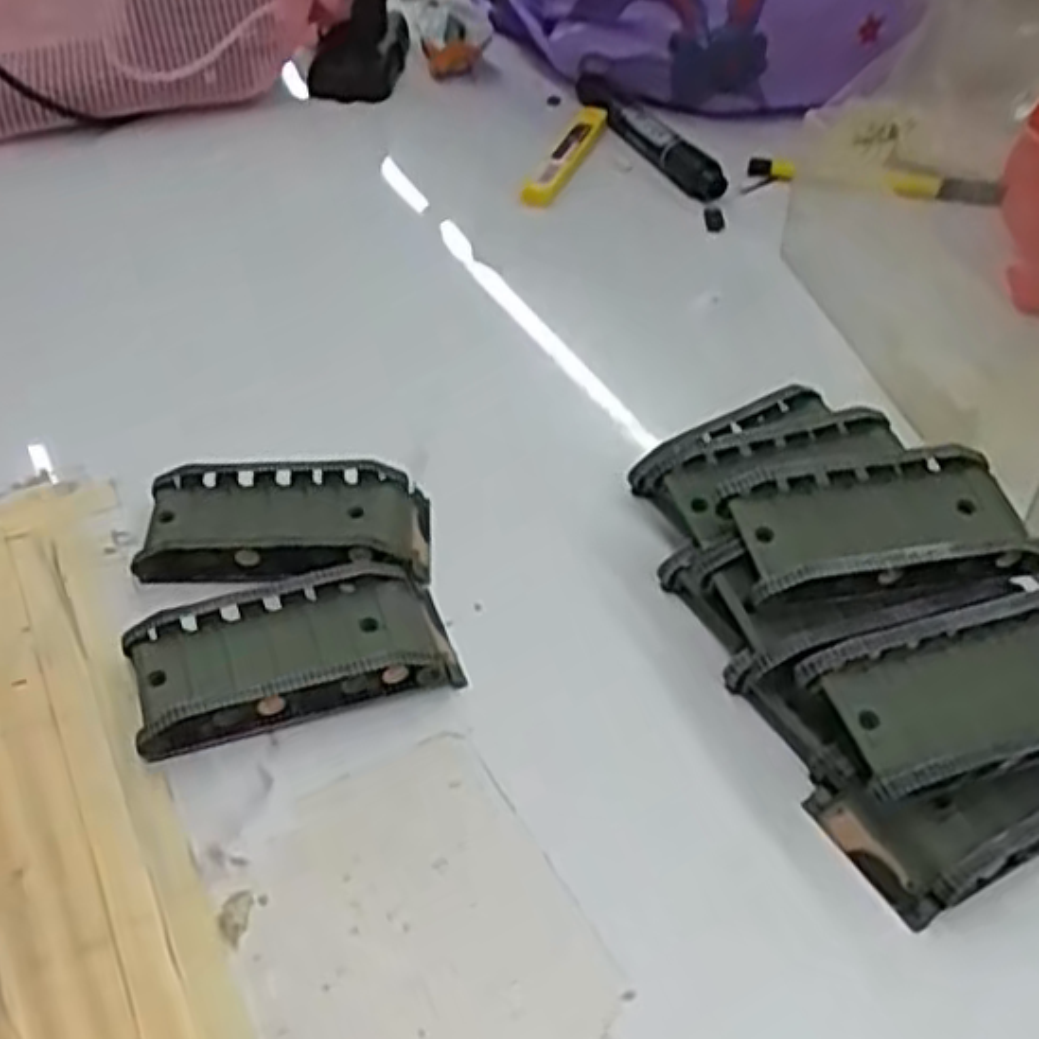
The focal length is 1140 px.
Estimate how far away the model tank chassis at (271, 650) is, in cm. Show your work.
Edges: (136, 693), (441, 619)
Actual size parallel to the image plane ≈ 9.7 cm
Size in pixels = √((441 - 136)² + (693 - 619)²) = 314 px
Depth = focal length · actual size / size in pixels = 1140 · 9.7 / 314 = 35.2 cm
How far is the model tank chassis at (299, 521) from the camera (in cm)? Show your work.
Edges: (148, 523), (431, 519)
Actual size parallel to the image plane ≈ 9.8 cm
Size in pixels = √((431 - 148)² + (523 - 519)²) = 283 px
Depth = focal length · actual size / size in pixels = 1140 · 9.8 / 283 = 39.5 cm
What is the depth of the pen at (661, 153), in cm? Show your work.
Edges: (608, 107), (724, 195)
Actual size parallel to the image plane ≈ 7.8 cm
Size in pixels = √((724 - 608)² + (195 - 107)²) = 146 px
Depth = focal length · actual size / size in pixels = 1140 · 7.8 / 146 = 60.9 cm
